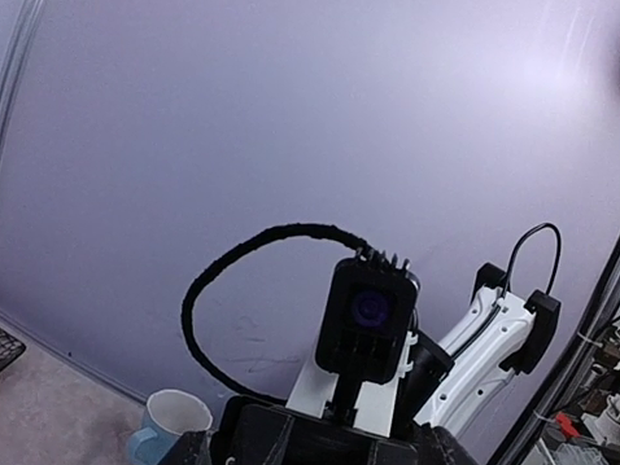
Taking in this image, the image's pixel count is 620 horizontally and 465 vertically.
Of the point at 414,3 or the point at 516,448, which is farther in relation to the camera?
the point at 516,448

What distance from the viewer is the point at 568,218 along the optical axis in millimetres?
583

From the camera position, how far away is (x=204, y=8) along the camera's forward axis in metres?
0.591

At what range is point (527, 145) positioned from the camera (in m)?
0.572

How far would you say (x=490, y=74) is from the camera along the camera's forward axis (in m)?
0.560

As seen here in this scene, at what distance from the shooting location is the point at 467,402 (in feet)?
1.200

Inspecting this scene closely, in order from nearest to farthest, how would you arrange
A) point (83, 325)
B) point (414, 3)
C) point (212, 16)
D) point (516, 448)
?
point (414, 3), point (212, 16), point (516, 448), point (83, 325)

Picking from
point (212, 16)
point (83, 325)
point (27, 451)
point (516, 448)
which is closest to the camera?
point (27, 451)

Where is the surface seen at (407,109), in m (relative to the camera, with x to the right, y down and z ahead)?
(0.130, -0.163, 0.585)

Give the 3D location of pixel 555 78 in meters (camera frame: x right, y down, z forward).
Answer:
(0.341, -0.212, 0.548)

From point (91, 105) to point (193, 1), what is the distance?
0.739 feet

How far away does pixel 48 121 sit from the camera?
2.148ft

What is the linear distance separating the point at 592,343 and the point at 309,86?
0.565 metres

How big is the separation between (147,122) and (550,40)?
1.940ft

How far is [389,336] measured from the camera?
0.580 ft

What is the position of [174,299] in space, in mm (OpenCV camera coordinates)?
(-209, 105, 683)

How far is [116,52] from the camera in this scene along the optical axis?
0.619m

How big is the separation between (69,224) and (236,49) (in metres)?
0.391

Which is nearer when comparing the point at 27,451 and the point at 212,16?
the point at 27,451

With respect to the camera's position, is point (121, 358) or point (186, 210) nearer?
point (186, 210)

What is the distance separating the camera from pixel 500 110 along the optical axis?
0.568m

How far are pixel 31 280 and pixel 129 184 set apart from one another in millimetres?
284

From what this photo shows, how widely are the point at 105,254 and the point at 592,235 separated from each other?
0.745 metres
